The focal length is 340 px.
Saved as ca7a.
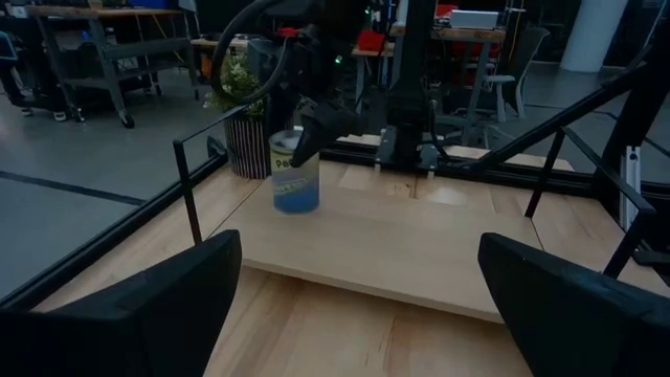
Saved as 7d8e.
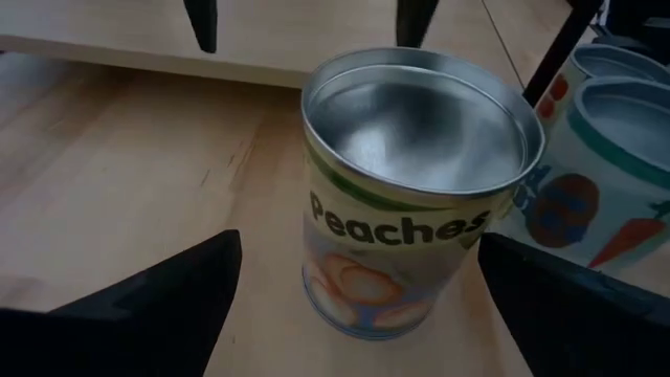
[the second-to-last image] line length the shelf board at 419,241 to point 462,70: 2.76 m
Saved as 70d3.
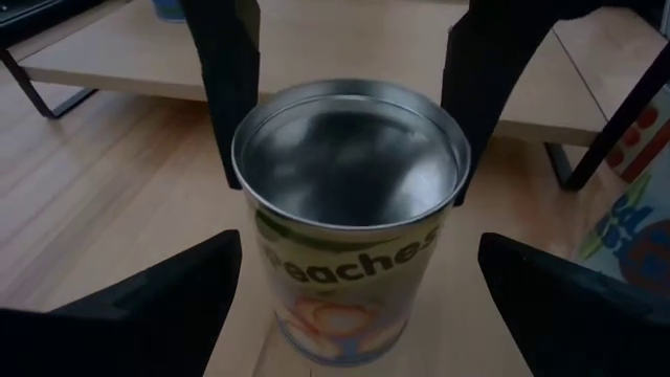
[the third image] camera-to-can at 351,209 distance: 0.09 m
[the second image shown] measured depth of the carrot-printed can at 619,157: 0.12 m
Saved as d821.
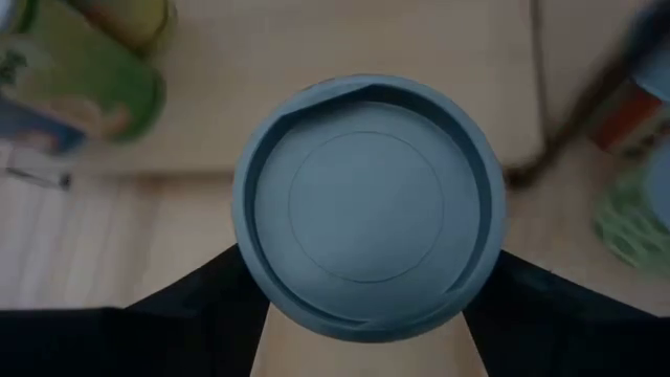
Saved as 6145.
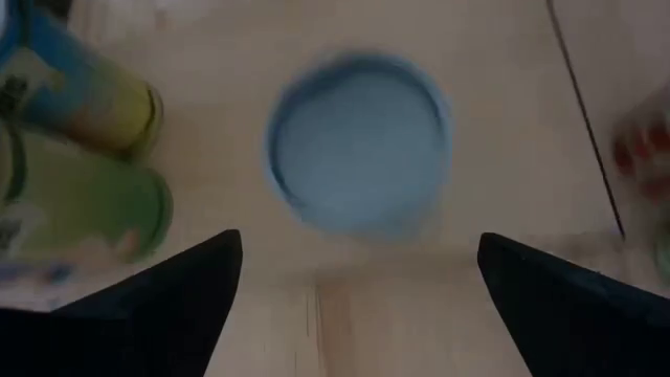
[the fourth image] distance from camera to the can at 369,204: 0.08 m
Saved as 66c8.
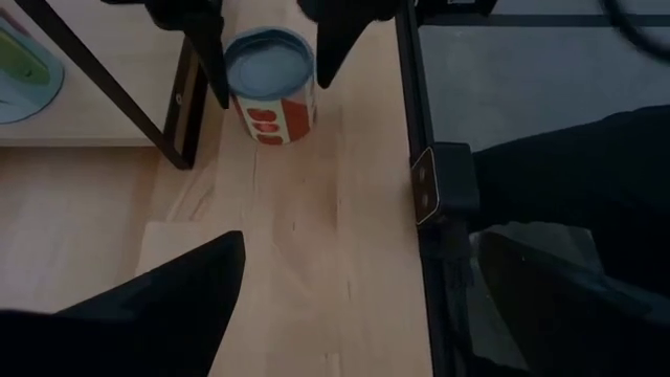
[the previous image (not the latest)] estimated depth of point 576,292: 0.07 m
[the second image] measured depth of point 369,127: 0.10 m
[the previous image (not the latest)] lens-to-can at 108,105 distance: 0.20 m
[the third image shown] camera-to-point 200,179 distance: 0.23 m
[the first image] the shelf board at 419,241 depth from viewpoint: 0.43 m
